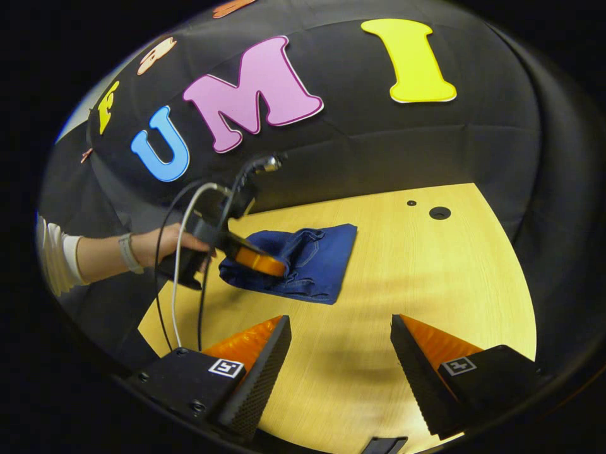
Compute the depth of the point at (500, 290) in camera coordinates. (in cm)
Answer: Estimated at 19.9 centimetres.
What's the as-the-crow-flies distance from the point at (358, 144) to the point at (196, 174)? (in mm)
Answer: approx 608 millimetres
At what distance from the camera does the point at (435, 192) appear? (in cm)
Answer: Roughly 47.8 centimetres.
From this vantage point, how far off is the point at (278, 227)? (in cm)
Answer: 68.1 centimetres from the camera.
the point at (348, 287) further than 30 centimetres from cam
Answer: yes
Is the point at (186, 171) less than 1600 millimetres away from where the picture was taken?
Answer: yes
